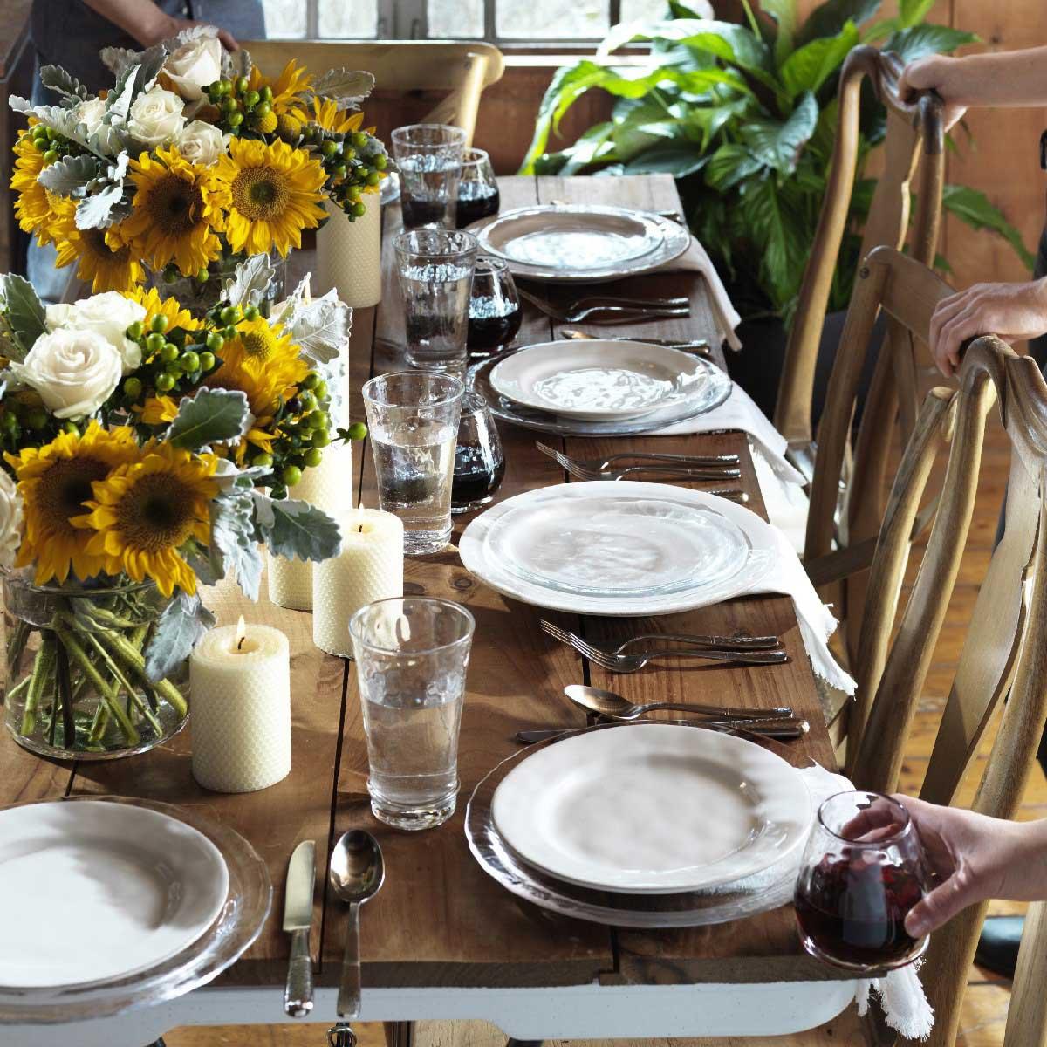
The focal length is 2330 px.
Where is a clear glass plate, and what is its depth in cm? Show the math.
Position in the image: (619, 545)
Edges: (487, 539), (749, 550)
Apparent size = sqrt((749 - 487)^2 + (550 - 539)^2) = 262 px
Real size ≈ 23.2 cm
Depth = focal length * real size / apparent size = 2330 * 23.2 / 262 = 206.3 cm
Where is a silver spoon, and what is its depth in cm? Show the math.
Position in the image: (632, 711)
Edges: (564, 692), (790, 715)
Apparent size = sqrt((790 - 564)^2 + (715 - 692)^2) = 227 px
Real size ≈ 17.7 cm
Depth = focal length * real size / apparent size = 2330 * 17.7 / 227 = 181.7 cm
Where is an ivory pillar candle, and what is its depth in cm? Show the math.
Position in the image: (242, 708)
Edges: (240, 791), (242, 619)
Apparent size = sqrt((242 - 240)^2 + (791 - 619)^2) = 172 px
Real size ≈ 12.5 cm
Depth = focal length * real size / apparent size = 2330 * 12.5 / 172 = 169.3 cm
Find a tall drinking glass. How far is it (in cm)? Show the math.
Position in the image: (412, 703)
Edges: (412, 597), (414, 827)
Apparent size = sqrt((414 - 412)^2 + (827 - 597)^2) = 230 px
Real size ≈ 16.4 cm
Depth = focal length * real size / apparent size = 2330 * 16.4 / 230 = 166.1 cm
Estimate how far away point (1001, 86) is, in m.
2.774
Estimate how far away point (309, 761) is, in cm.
175.2
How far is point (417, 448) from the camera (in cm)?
202.4
